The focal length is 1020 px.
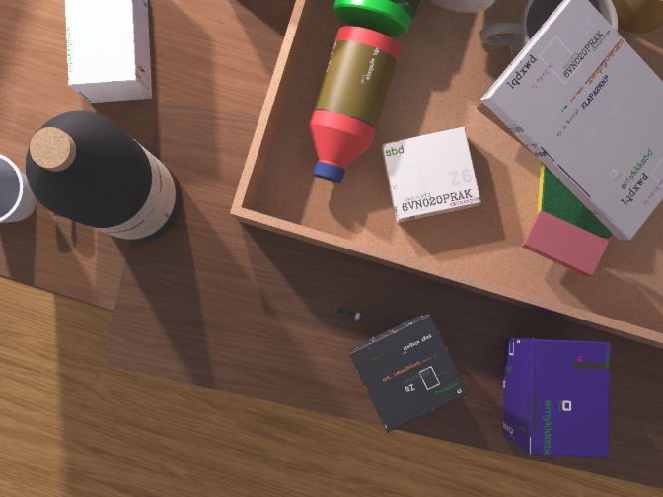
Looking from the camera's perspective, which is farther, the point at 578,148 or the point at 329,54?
the point at 329,54

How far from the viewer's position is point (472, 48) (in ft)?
3.444

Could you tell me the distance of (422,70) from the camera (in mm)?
1049

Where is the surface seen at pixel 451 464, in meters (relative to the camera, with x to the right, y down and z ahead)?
(0.219, 0.396, 1.875)

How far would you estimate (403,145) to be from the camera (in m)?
1.012

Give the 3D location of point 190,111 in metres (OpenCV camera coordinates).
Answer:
(-0.146, -0.142, 1.055)

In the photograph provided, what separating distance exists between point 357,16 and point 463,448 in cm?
107.5

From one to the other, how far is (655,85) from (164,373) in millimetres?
553

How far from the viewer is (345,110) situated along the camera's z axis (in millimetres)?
982

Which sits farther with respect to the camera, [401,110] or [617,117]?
[401,110]

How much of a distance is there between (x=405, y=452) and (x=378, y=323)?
900 millimetres

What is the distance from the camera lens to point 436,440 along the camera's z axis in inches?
73.96

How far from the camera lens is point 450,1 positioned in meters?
0.970

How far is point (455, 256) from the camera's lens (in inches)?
40.70

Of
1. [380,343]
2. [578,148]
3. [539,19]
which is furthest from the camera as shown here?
[539,19]

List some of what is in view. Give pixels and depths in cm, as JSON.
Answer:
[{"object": "bottle", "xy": [102, 177], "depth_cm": 78.9}, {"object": "box", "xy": [407, 372], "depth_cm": 83.3}]

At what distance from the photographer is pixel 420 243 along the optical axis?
3.398 feet

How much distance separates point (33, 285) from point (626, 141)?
604 millimetres
